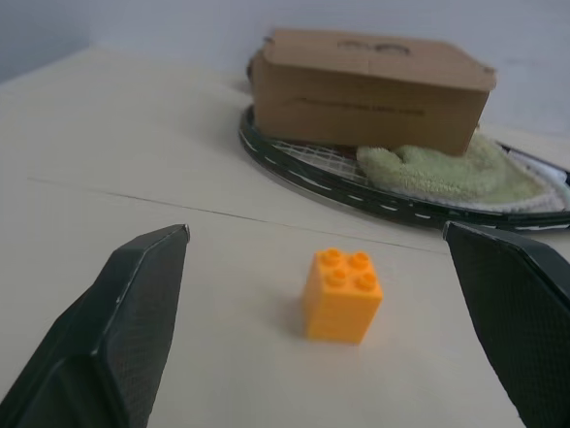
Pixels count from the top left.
I need to know which of the spot at pixel (132, 322) and the spot at pixel (425, 143) is farther from the camera.
Answer:
The spot at pixel (425, 143) is deeper.
how far is it the spot at pixel (149, 410) to the spot at pixel (288, 326)
Answer:
13.8 cm or so.
For the spot at pixel (417, 183) and the spot at pixel (354, 275), which is farther from the camera?
Answer:
Looks like the spot at pixel (417, 183).
What depth would a depth sensor at the camera report for the spot at pixel (149, 410)?
Answer:
Approximately 7.1 cm.
What's the depth to the spot at pixel (261, 156)?
Answer:
I'd say 36.1 cm.
Can you tell how far the spot at pixel (288, 326) is from the camera?
Answer:
Depth: 20.5 cm.
